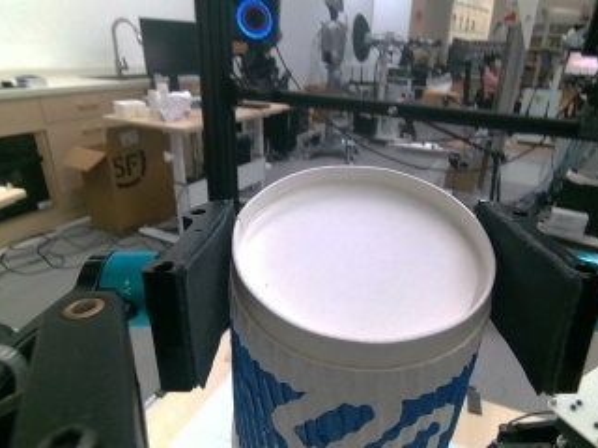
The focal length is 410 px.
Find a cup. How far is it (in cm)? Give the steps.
Pixel: (361, 260)
Endpoints: (230, 306), (488, 306)
Size in pixels = 488 − 230 = 258 px
True size ≈ 5.3 cm
Depth = focal length × true size / size in pixels = 410 × 5.3 / 258 = 8.4 cm
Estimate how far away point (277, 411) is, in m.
0.082
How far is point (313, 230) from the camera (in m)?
0.099
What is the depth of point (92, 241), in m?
2.401
